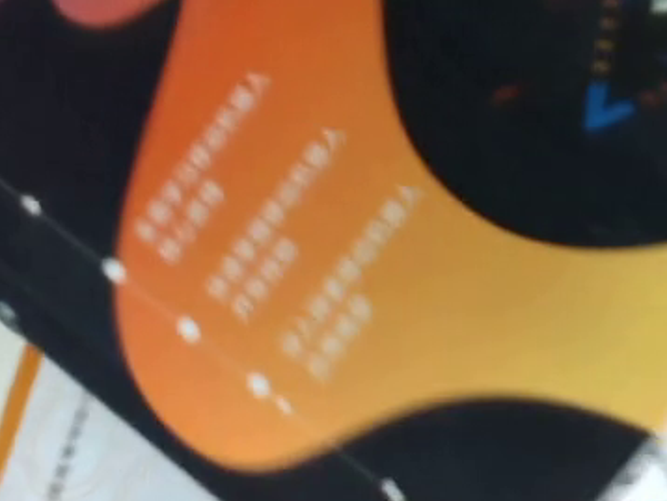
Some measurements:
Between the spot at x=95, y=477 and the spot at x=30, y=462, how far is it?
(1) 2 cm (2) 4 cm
1
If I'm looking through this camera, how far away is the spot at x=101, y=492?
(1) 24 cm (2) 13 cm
1
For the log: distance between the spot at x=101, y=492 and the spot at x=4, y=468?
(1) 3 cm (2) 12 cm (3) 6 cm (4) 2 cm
1
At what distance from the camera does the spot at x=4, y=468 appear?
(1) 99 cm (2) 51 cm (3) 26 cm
3
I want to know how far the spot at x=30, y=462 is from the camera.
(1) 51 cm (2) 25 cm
2
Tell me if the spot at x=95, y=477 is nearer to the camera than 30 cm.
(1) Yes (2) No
1
